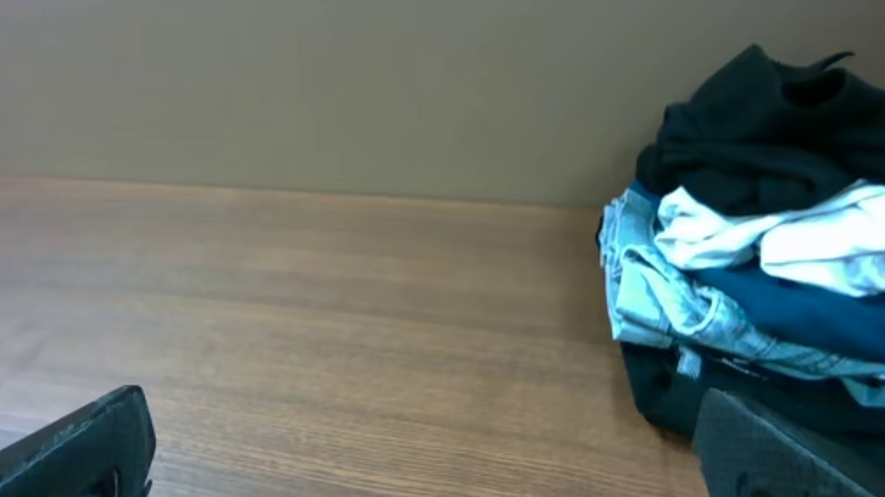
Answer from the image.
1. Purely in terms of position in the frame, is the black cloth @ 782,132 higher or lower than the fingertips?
The black cloth @ 782,132 is higher in the frame.
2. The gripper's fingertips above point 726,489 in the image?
Yes.
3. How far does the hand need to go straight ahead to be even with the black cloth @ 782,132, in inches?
It's 10.7 in.
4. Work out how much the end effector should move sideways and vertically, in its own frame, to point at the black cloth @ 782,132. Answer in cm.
The in-plane displacement from the gripper axis to the black cloth @ 782,132 amounts to 21.6 cm to the right and 3.3 cm down.
